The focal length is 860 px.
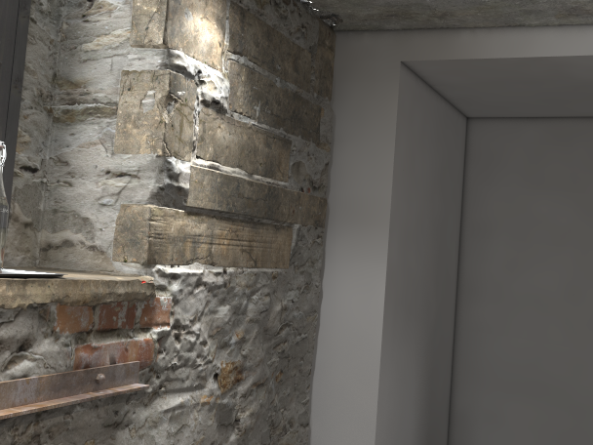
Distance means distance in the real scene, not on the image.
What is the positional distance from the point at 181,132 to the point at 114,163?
0.71 feet

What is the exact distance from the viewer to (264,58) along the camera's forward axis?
306 cm

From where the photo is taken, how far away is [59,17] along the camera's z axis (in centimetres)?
260

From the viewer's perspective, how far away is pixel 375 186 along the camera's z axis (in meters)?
3.63

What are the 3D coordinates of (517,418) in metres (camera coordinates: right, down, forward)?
(1.19, 1.05, 4.67)

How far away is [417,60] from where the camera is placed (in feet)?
11.8

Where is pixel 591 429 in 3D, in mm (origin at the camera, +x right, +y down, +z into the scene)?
(1544, 1083, 4521)

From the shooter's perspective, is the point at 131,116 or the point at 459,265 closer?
the point at 131,116

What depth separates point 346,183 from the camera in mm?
3683

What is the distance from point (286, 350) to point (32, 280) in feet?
5.03

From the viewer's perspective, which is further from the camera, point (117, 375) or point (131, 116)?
point (131, 116)

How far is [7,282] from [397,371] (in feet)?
7.40

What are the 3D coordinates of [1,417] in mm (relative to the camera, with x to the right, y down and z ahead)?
(-615, 405, 1849)

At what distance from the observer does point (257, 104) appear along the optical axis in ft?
9.96

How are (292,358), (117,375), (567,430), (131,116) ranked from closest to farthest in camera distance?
(117,375), (131,116), (292,358), (567,430)

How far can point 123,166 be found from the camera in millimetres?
2505

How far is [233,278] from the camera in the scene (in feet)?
9.59

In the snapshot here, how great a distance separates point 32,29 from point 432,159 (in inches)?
88.0

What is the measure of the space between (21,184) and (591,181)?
316 cm

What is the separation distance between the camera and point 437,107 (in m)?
4.24

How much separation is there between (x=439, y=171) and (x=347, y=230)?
89 cm

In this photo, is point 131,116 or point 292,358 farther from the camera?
point 292,358

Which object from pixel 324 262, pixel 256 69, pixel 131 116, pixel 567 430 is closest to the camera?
pixel 131 116
